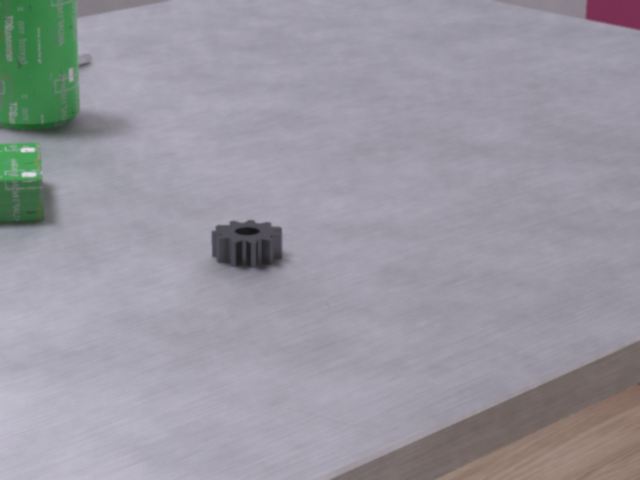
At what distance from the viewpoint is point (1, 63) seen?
4.525ft

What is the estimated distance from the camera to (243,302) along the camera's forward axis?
1061mm

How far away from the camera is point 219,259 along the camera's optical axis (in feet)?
3.68

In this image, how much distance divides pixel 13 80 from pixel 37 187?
0.713 ft

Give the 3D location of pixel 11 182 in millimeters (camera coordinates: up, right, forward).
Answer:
(37, -200, 1183)

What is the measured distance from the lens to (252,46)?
1.66 m

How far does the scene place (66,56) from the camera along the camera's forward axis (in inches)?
54.76

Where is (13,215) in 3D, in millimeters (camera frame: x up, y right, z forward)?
(16, -200, 1190)

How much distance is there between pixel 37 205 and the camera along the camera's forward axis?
3.907 ft

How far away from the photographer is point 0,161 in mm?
1221

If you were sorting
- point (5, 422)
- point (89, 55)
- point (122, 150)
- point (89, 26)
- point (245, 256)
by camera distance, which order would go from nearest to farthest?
point (5, 422)
point (245, 256)
point (122, 150)
point (89, 55)
point (89, 26)

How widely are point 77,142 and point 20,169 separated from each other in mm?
165

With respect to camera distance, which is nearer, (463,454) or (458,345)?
(463,454)

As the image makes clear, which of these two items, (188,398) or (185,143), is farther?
(185,143)

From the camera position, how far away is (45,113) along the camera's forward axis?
1392 millimetres

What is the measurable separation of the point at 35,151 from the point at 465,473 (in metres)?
1.77

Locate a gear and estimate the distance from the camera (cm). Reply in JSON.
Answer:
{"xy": [247, 243], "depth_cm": 111.4}

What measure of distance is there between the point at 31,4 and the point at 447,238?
394 mm
